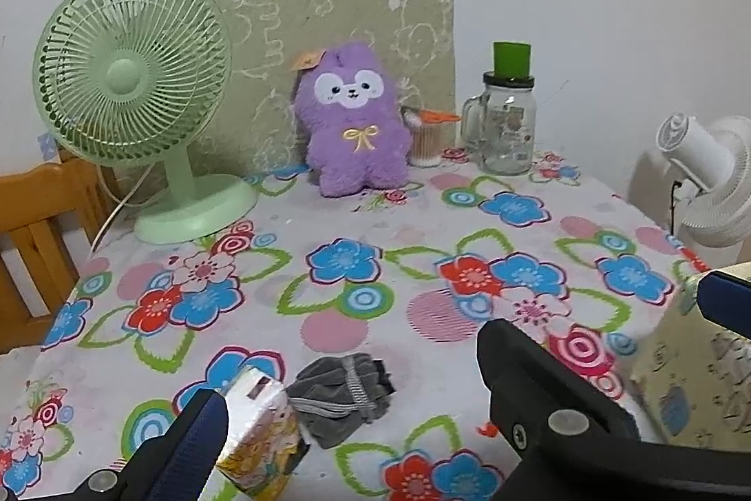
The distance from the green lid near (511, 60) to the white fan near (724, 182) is 50.9 centimetres.
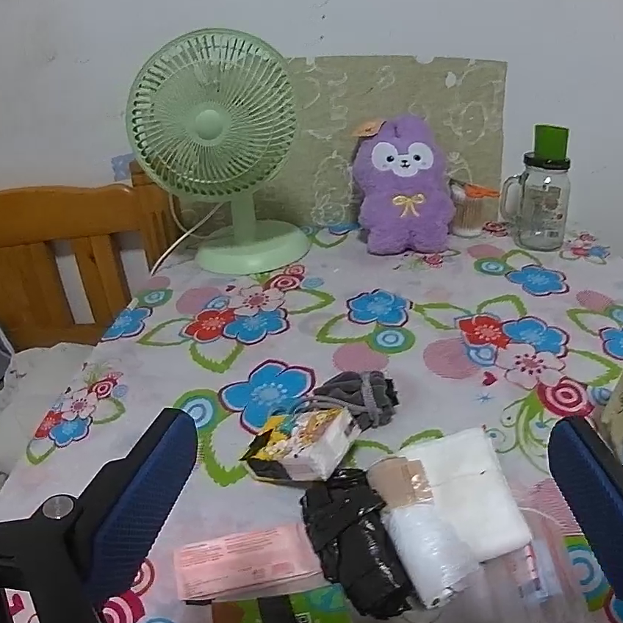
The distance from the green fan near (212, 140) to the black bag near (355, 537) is 42.9 centimetres.
